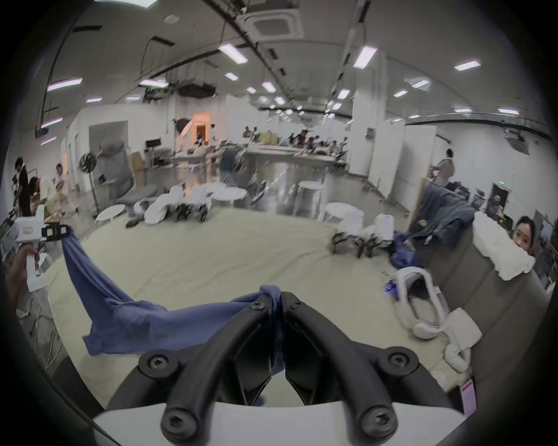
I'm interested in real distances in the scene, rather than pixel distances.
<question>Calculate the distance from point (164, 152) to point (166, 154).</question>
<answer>approx 0.17 metres</answer>
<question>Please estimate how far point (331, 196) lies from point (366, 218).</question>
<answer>Looks like 1.01 metres.</answer>
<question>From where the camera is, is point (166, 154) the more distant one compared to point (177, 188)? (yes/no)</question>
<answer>yes</answer>
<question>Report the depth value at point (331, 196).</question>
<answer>Roughly 3.16 metres.</answer>
